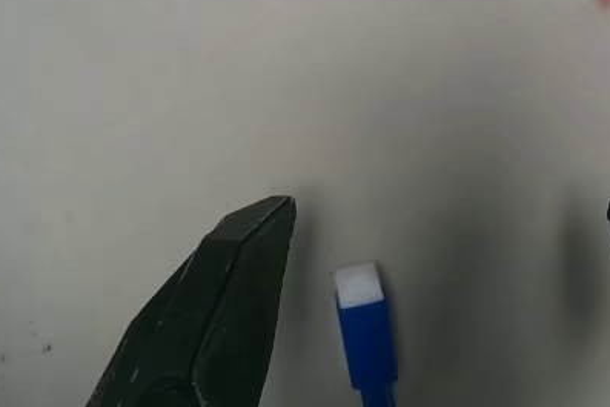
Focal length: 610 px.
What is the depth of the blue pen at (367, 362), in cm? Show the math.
Physical size: about 1.3 cm
Endpoints: (348, 366), (395, 358)
Apparent size = sqrt((395 - 348)^2 + (366 - 358)^2) = 48 px
Depth = focal length * physical size / apparent size = 610 * 1.3 / 48 = 16.5 cm
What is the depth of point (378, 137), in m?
0.16
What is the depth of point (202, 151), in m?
0.15
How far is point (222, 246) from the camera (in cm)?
9.9
